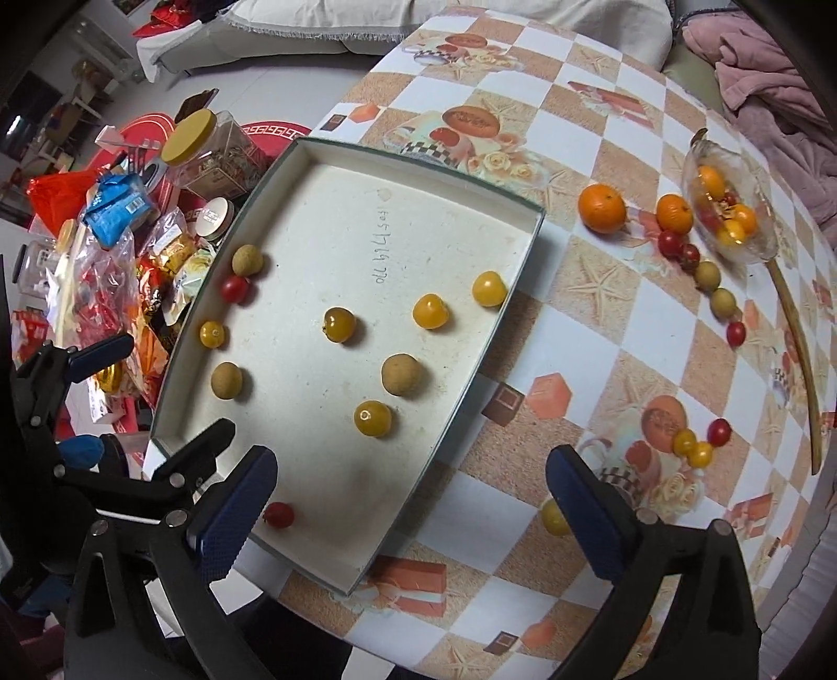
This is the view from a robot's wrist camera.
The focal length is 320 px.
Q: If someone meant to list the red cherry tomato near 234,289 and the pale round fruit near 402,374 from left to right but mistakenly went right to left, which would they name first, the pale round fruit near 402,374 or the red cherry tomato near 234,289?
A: the pale round fruit
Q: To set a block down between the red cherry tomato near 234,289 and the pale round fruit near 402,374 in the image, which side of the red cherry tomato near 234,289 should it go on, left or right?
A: right
